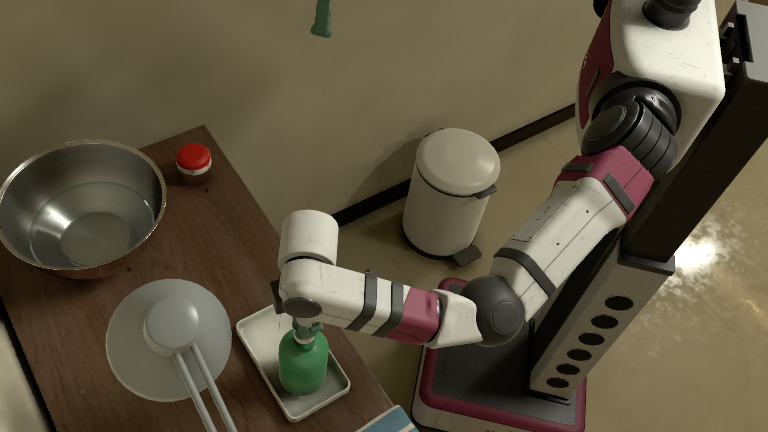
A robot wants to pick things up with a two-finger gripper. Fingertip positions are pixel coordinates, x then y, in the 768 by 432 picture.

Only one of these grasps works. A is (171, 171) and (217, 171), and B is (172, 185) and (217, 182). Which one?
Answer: A

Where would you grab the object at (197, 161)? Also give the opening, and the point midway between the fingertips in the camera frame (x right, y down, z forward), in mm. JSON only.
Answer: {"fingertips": [[172, 168], [217, 162]], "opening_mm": 82, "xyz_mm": [-349, -93, 1331]}

